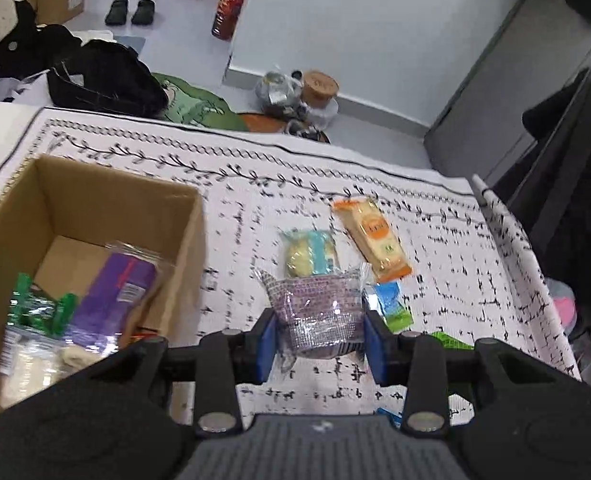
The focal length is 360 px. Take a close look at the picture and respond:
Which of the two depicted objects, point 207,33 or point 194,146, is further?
point 207,33

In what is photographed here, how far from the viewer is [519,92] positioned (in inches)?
36.35

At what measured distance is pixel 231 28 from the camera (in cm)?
138.2

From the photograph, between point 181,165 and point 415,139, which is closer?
point 181,165

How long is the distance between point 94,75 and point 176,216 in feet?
2.665

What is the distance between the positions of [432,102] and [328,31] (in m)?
0.525

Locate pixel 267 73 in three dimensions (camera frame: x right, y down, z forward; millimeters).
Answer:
(-103, -561, 1110)

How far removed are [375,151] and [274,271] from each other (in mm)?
1074

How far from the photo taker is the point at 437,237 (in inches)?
16.08

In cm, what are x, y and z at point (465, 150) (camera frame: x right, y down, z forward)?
(62.8, -33.4, 118.2)

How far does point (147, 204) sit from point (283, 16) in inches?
43.48

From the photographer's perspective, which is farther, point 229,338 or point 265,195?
point 265,195

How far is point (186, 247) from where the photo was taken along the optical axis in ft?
0.688

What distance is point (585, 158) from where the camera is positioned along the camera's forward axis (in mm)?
314

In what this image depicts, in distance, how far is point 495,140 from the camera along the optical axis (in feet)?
3.361

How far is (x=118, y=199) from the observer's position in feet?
0.802

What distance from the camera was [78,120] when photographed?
357mm

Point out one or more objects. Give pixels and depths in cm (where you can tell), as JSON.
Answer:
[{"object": "green pack", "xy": [37, 309], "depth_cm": 20.9}, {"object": "open cardboard box", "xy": [87, 201], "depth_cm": 24.5}, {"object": "purple-patterned clear snack pack", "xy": [318, 314]}, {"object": "purple pack", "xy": [111, 297], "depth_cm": 22.5}, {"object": "teal cookie pack", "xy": [311, 251], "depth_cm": 32.0}, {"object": "blue-green pack", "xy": [390, 304], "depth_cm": 30.8}]
